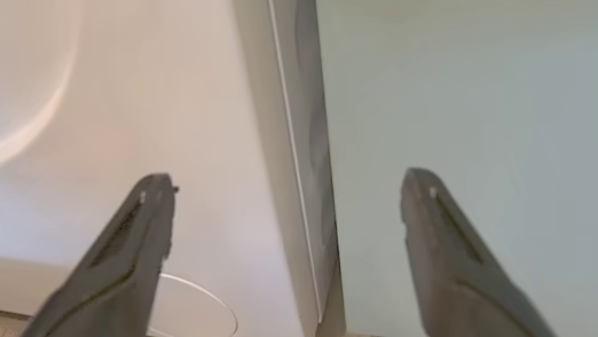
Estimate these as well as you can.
**Question:** Which one's further back, pixel (395, 38) or pixel (314, 165)?
A) pixel (314, 165) B) pixel (395, 38)
**Answer:** A) pixel (314, 165)

**Question:** Pixel (252, 331) is how far from the camera?
A) 112.2cm B) 74.6cm C) 49.5cm D) 32.9cm
**Answer:** C) 49.5cm

**Question:** What depth would a depth sensor at the camera report for pixel (127, 56)?
A) 58.4cm B) 29.7cm
**Answer:** B) 29.7cm

**Question:** Looking at this photo, what's the depth of pixel (319, 175)?
A) 11.9cm B) 20.9cm C) 36.9cm D) 6.7cm
**Answer:** C) 36.9cm

**Question:** Please report the distance between the lens and pixel (359, 204).
A) 35.3cm B) 17.1cm C) 4.0cm D) 8.3cm
**Answer:** A) 35.3cm

**Question:** Less than 44cm from the camera: is that where pixel (522, 31) is?
A) Yes B) No
**Answer:** A) Yes

